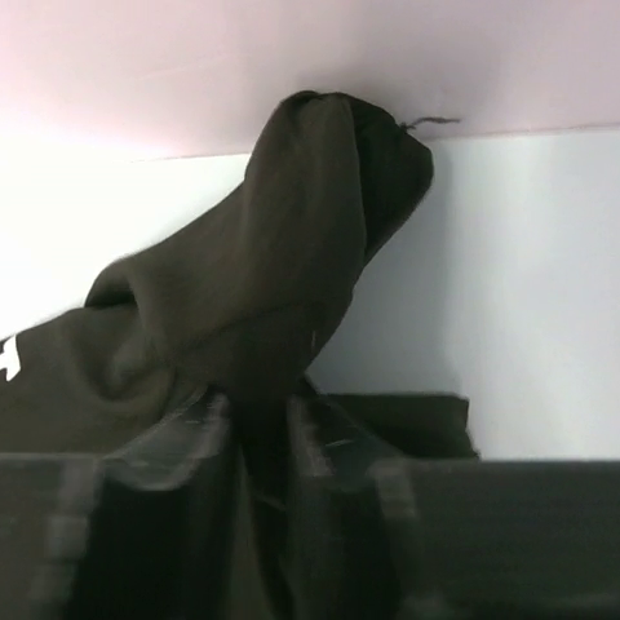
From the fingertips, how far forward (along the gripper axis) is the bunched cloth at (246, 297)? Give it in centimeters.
1
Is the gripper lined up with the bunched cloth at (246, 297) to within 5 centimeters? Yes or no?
yes
